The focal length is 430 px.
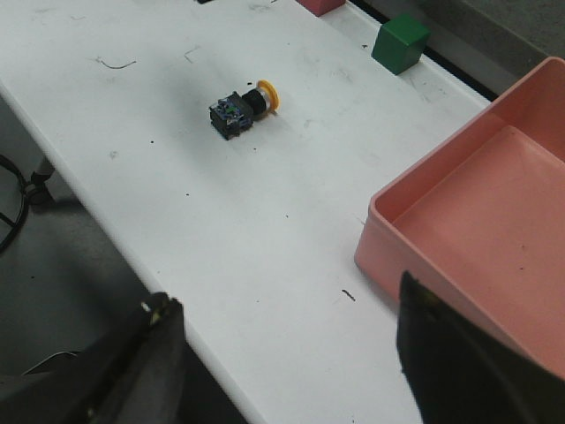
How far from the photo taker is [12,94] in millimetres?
498

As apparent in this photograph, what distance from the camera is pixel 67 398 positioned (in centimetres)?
6.8

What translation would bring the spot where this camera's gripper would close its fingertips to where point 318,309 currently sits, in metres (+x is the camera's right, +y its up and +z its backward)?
(0.033, -0.068, -0.286)

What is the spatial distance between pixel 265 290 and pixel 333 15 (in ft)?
1.421

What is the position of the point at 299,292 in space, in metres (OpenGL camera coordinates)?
(0.019, -0.086, -0.409)

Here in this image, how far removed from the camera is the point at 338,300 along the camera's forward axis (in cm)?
40.9

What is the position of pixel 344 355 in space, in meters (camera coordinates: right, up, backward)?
(0.057, -0.135, -0.383)

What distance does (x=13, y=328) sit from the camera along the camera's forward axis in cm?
111.0

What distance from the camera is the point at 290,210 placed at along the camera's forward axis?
0.457 metres

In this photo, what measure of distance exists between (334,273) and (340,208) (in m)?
0.076

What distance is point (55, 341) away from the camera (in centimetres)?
110.2

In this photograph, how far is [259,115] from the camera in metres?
0.523

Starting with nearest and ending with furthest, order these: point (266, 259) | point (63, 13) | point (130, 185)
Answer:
point (266, 259), point (130, 185), point (63, 13)

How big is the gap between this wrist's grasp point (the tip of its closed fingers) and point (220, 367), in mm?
279

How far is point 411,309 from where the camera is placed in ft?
0.334

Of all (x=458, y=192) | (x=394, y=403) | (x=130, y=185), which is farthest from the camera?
(x=458, y=192)

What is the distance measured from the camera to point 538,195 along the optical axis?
0.493m

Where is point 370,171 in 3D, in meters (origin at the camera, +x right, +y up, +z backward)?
(0.103, 0.034, -0.495)

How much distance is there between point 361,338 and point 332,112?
275 mm

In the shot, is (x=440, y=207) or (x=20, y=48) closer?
(x=440, y=207)

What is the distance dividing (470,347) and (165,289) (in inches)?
13.83

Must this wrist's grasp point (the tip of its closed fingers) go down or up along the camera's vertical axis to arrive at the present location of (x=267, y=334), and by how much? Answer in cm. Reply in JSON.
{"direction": "down", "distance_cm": 8.5}

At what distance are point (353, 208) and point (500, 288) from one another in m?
0.162

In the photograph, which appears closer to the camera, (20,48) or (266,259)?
(266,259)

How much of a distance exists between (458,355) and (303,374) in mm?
315

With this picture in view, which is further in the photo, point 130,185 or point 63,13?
point 63,13

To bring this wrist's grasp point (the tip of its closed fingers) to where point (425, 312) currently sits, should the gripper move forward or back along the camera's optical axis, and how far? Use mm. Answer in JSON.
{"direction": "back", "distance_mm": 22}
